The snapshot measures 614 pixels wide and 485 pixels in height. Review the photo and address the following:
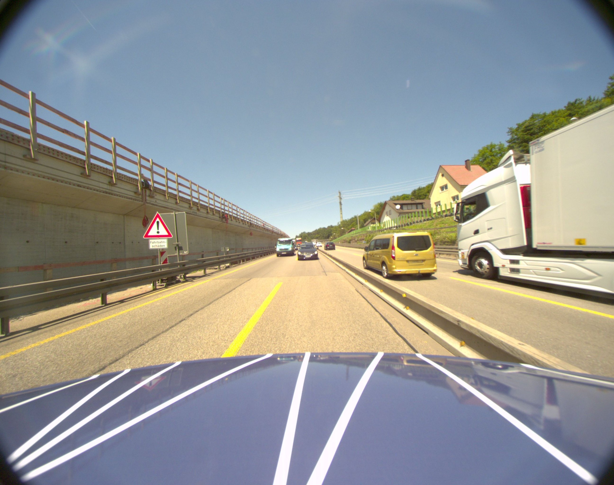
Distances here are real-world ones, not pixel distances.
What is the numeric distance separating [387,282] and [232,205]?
19974 millimetres

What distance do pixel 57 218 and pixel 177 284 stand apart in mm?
4799

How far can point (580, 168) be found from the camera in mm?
5290

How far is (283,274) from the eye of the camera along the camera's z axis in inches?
451

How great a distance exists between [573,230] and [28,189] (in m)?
15.0

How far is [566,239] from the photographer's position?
16.6ft

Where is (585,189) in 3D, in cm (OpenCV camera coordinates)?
(644, -127, 500)

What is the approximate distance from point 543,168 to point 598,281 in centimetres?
287

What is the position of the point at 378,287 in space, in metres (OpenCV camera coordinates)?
(1.88, 1.14, 5.73)

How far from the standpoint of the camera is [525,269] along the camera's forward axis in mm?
5977

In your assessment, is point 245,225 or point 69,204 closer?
point 69,204

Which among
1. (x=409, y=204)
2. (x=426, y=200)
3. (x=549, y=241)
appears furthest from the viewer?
(x=426, y=200)

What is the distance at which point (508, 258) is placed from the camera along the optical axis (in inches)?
271

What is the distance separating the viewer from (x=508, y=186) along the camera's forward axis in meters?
6.44

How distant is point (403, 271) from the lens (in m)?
6.69

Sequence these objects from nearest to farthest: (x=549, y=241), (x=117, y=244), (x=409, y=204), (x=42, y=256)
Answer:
(x=549, y=241) → (x=42, y=256) → (x=117, y=244) → (x=409, y=204)

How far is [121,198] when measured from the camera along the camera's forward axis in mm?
9776

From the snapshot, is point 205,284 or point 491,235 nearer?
point 491,235

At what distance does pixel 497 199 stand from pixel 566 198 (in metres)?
2.50

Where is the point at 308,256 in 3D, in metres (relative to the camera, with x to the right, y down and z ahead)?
(0.04, 1.04, 19.13)

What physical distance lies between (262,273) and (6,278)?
340 inches

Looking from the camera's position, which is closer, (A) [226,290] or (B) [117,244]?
(A) [226,290]

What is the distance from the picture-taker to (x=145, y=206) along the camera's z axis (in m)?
11.2
